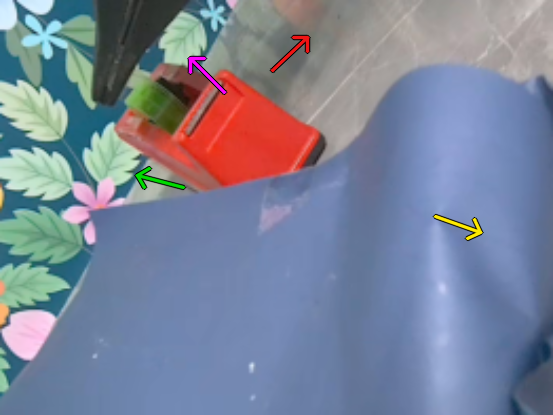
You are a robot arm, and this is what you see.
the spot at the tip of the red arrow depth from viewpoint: 42.6 centimetres
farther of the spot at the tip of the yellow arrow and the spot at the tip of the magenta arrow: the spot at the tip of the magenta arrow
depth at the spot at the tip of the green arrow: 60.9 centimetres
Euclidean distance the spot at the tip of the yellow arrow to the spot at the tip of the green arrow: 55.3 centimetres
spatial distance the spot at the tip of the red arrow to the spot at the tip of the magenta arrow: 25.8 centimetres
